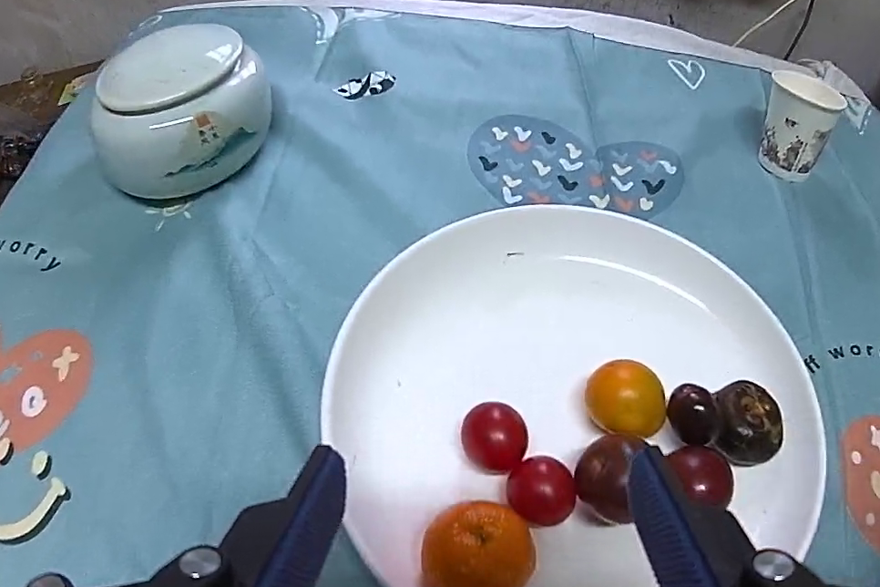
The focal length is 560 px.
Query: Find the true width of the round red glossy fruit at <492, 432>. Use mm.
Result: 29 millimeters
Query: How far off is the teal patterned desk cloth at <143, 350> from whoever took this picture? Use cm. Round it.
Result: 27 centimeters
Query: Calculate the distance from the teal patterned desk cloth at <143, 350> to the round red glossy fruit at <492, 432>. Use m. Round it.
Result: 0.20 meters
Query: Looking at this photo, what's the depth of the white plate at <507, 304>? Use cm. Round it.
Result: 32 centimeters
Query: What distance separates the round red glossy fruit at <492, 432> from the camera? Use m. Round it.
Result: 0.24 meters
